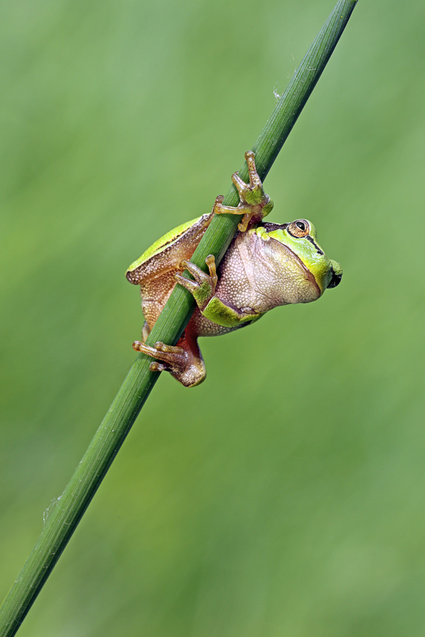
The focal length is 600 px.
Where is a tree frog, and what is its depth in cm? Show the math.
Location: (235, 279)
Endpoints: (134, 342), (311, 223)
Size in the image = sqrt((311 - 134)**2 + (342 - 223)**2) = 213 px
Actual size ~ 3.9 cm
Distance from the camera = focal length * actual size / size in the image = 600 * 3.9 / 213 = 11.0 cm
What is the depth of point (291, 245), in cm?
10.4
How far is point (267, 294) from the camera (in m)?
0.11
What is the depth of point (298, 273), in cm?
10.4
